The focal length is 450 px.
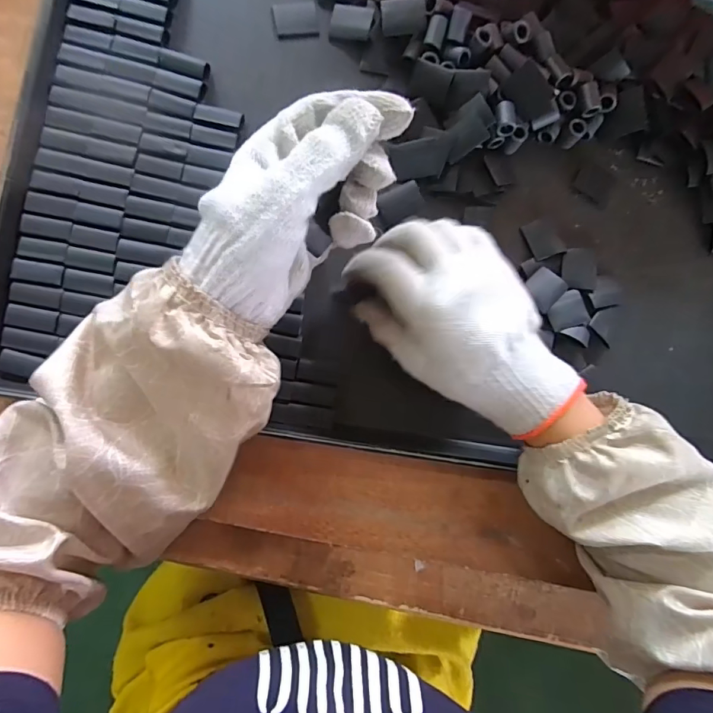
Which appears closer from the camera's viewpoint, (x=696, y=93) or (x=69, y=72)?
(x=69, y=72)

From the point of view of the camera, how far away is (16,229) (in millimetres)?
293

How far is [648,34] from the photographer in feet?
1.130

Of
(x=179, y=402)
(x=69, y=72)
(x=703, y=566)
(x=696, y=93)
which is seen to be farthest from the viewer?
(x=696, y=93)

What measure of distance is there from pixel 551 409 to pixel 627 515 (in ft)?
0.256

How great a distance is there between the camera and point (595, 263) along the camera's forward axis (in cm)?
35.0

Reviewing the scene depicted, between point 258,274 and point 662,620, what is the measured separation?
0.299 meters

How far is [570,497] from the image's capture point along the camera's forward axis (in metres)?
0.260

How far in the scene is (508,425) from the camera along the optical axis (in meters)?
0.276

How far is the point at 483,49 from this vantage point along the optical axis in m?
0.330

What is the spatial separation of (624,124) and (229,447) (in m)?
0.380

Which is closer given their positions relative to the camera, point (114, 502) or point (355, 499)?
point (114, 502)

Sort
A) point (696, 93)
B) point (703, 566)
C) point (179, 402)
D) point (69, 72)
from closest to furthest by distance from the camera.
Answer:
1. point (179, 402)
2. point (703, 566)
3. point (69, 72)
4. point (696, 93)

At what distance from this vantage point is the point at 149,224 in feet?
1.006

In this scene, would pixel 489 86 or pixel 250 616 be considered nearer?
pixel 489 86

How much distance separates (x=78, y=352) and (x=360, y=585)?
248mm

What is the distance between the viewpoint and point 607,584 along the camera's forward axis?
0.946 ft

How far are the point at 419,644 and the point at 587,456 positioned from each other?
0.244m

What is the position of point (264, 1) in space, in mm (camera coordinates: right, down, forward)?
(-70, -268, 340)

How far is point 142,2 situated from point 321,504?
0.379 m

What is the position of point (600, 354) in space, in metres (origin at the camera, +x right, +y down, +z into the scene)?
(0.184, -0.001, 0.343)

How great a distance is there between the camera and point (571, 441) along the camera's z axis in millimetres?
265

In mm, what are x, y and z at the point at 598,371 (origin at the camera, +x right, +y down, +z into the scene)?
(182, 11, 343)
